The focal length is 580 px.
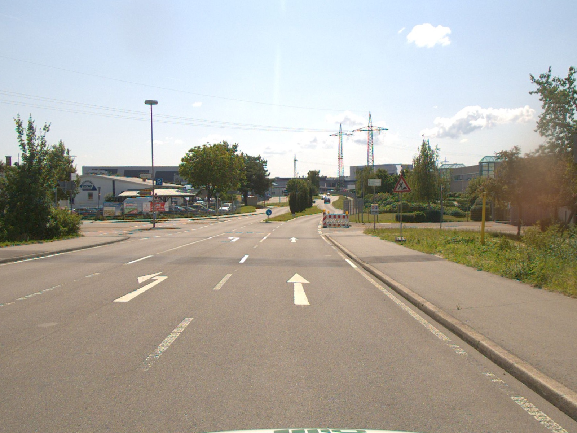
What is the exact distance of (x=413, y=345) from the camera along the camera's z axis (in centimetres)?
688

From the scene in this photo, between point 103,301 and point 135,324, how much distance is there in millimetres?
2203

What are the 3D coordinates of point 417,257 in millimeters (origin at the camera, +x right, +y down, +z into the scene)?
(3923, 1196, 17753)

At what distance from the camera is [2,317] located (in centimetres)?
847

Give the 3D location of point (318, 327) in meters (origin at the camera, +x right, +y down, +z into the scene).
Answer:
(0.41, 1.45, 7.94)

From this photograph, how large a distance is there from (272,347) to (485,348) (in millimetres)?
2415

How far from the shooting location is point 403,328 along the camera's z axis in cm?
790

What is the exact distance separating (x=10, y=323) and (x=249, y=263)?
9764 millimetres

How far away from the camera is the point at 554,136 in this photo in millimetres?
15948

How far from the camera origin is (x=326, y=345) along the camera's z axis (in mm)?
6812

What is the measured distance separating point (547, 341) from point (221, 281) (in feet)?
25.0

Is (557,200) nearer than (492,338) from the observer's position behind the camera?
No

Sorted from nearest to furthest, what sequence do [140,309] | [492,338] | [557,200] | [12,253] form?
1. [492,338]
2. [140,309]
3. [12,253]
4. [557,200]

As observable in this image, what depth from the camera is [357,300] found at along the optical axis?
1032cm

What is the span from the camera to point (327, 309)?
9467 mm

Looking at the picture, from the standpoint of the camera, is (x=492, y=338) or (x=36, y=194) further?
(x=36, y=194)

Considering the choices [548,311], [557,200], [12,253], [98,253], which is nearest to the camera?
[548,311]

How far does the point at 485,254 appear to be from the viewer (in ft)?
57.2

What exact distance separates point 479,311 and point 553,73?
10524 mm

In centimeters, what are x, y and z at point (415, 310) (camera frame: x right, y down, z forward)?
(205, 144, 939)

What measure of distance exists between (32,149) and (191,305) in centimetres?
2020

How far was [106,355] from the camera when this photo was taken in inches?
244

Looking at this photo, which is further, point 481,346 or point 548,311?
point 548,311
